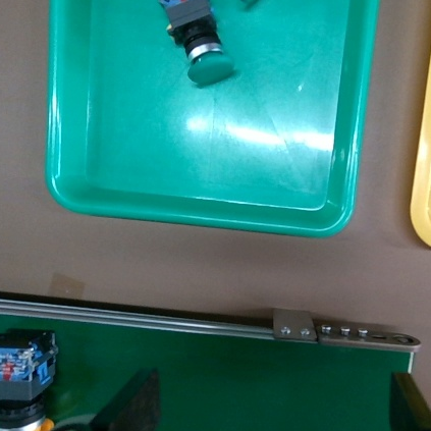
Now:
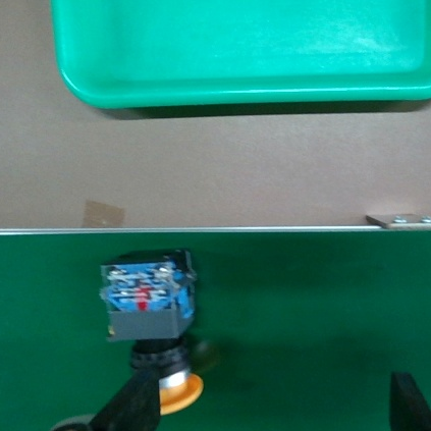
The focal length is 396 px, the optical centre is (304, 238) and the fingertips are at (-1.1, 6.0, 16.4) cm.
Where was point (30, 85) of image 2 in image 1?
[19, 180]
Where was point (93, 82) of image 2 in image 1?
[72, 191]
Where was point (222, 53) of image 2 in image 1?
[176, 178]
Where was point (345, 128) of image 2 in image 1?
[262, 244]
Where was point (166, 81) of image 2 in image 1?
[129, 194]
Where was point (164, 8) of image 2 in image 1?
[135, 138]
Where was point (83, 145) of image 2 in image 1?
[56, 231]
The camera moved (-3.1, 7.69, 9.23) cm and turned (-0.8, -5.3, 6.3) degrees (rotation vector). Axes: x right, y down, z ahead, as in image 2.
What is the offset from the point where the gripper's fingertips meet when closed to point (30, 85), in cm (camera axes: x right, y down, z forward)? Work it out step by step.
Match in image 1: (19, 180)
Lens distortion: small
Without the rotation = (19, 180) rotated by (0.8, 5.3, -6.3) degrees = (66, 206)
Shift in y = 206 - 85 = 121 px
Pixels from centre = 206 - 238 = -32 px
Depth = (focal length * move down - pixels from centre * move ahead) / shift = (396 * 7.69 - (-32) * 9.23) / 121 = (3045.24 - (-295.36)) / 121 = 3340.6 / 121 = 27.6 cm
Right of the camera ≈ -19.4 cm
Down from the camera ≈ -10.8 cm
From the fingertips = (right, down, depth) - fingertips = (-19.4, -10.8, 27.6) - (-1.1, 6.0, 16.4) = (-18.3, -16.8, 11.2) cm
Is that point where the fingertips would close? no
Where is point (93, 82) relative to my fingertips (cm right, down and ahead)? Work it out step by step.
Match in image 1: (72, 191)
Lens distortion: small
Without the rotation = (72, 191) rotated by (0.8, 5.3, -6.3) degrees = (115, 210)
Shift in y = 210 - 82 = 128 px
Pixels from centre = 210 - 238 = -28 px
Depth = (focal length * move down - pixels from centre * move ahead) / shift = (396 * 7.69 - (-28) * 9.23) / 128 = (3045.24 - (-258.44)) / 128 = 3303.68 / 128 = 25.8 cm
Right of the camera ≈ -13.9 cm
Down from the camera ≈ -10.4 cm
From the fingertips = (right, down, depth) - fingertips = (-13.9, -10.4, 25.8) - (-1.1, 6.0, 16.4) = (-12.8, -16.4, 9.4) cm
Is that point where the fingertips would close? no
